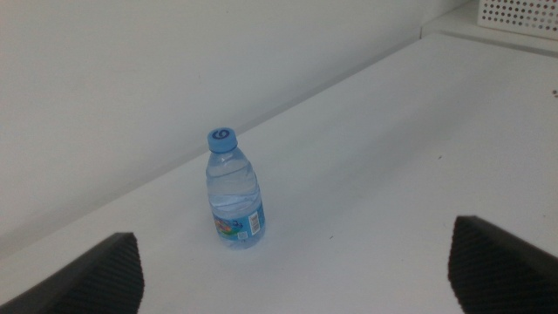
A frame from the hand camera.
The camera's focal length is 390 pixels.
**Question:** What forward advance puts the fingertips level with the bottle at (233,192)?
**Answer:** 0.313 m

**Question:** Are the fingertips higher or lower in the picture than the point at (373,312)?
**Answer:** higher

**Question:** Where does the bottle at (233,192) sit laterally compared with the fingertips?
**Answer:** 0.057 m to the left

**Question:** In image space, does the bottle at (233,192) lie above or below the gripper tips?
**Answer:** above

